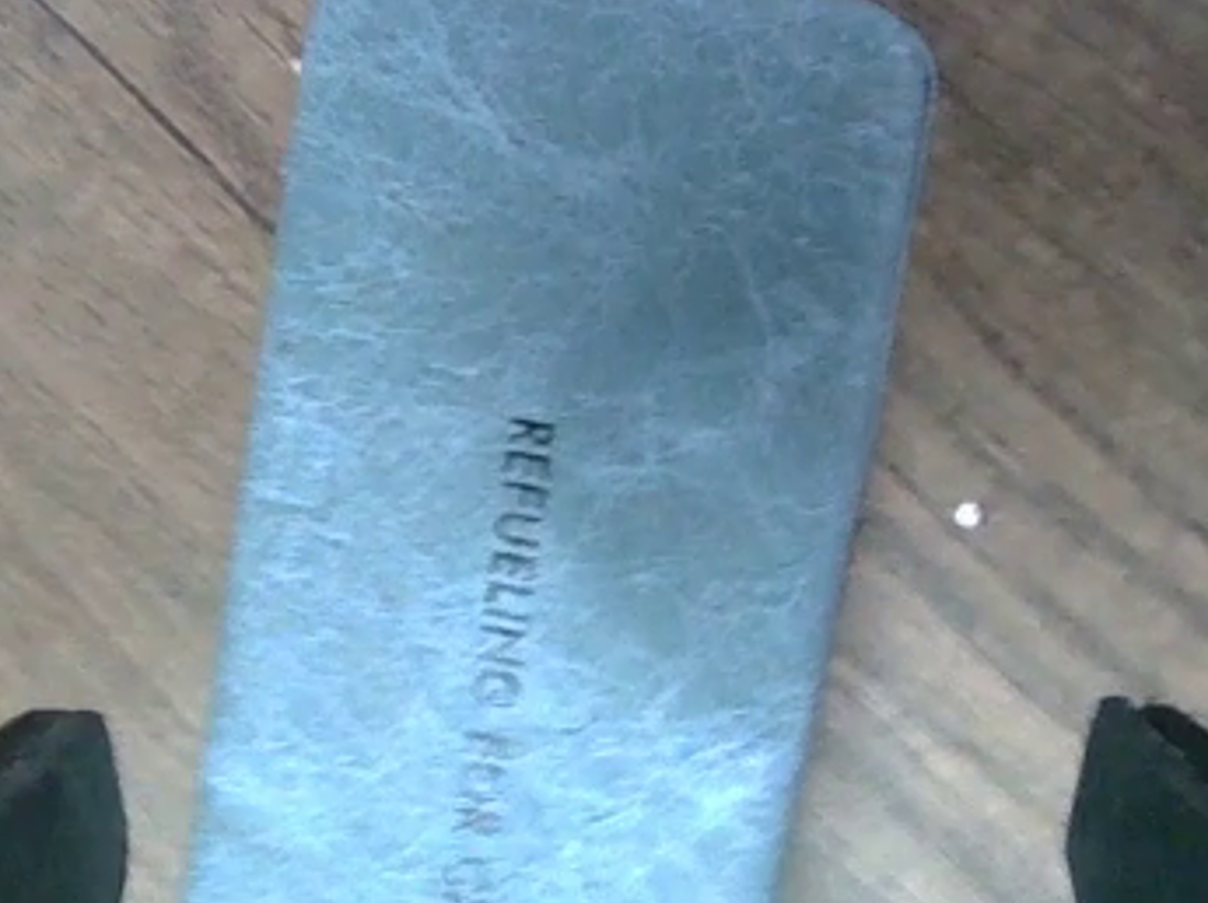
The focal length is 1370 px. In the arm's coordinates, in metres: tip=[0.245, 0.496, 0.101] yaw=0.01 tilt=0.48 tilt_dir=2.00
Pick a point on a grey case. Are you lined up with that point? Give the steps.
Grey case: pixel (593, 225)
Spot straight below the gripper: (690, 630)
Offset right in the picture: about -0.010 m
Offset up in the picture: about 0.041 m
Picture right, in the arm's axes = (cos(yaw), sin(yaw)) = (cos(0.01), sin(0.01)) = (1.000, 0.010)
Picture up, in the arm's axes = (-sin(yaw), cos(yaw)) = (-0.010, 1.000)
Move = offset right * picture right + offset up * picture up = -0.010 * (1.000, 0.010) + 0.041 * (-0.010, 1.000) = (-0.010, 0.041) m
New position = tip + move = (0.245, 0.496) + (-0.010, 0.041) = (0.235, 0.537) m
Distance to move = sqrt((-0.010)^2 + 0.041^2) = 0.042 m
Lined up (within 0.02 m)? 0.042 >= 0.02, so no
